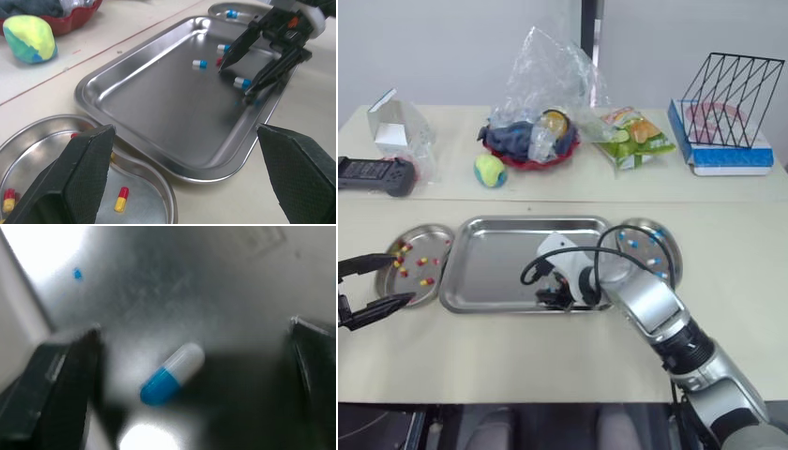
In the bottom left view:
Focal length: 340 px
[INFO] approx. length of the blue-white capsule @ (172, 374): 2.3 cm
